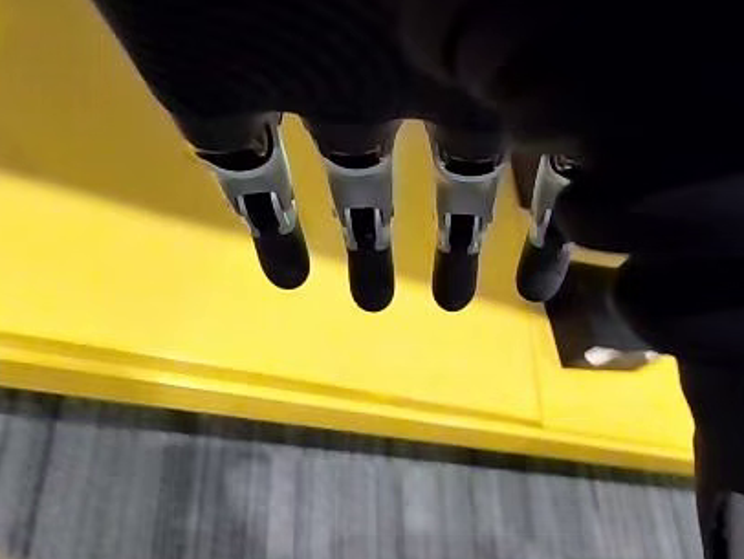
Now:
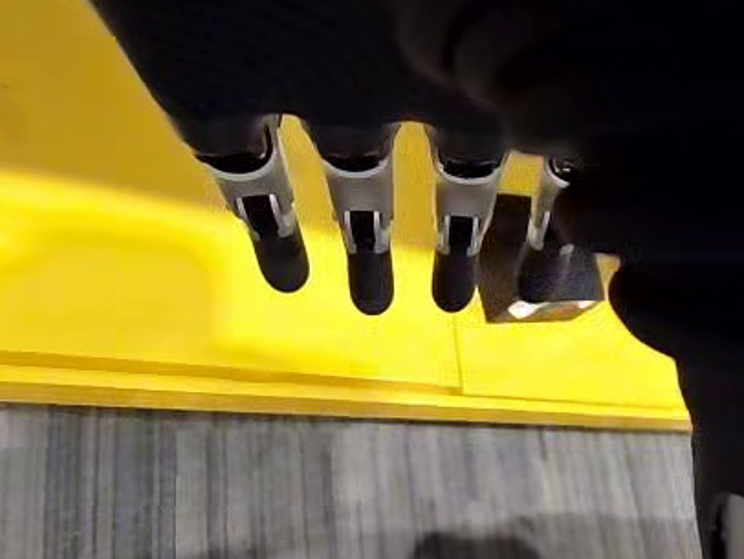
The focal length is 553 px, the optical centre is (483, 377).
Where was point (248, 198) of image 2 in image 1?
on the gripper
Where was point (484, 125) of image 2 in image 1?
on the gripper
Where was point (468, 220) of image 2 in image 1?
on the gripper
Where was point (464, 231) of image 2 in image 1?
on the gripper
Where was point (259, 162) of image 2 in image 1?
on the gripper
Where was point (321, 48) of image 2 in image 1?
on the gripper
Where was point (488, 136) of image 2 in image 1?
on the gripper
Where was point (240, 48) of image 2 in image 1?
on the gripper
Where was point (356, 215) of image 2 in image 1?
on the gripper
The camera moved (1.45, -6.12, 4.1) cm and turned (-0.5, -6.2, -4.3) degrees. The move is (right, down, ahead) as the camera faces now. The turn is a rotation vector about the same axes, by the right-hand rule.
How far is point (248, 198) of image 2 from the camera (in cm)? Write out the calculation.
Match in image 1: it moves with the camera, so can't triangulate
Depth by eye: about 13.8 cm
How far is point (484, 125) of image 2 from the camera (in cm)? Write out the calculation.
Match in image 1: it moves with the camera, so can't triangulate
Depth by eye: about 10.5 cm
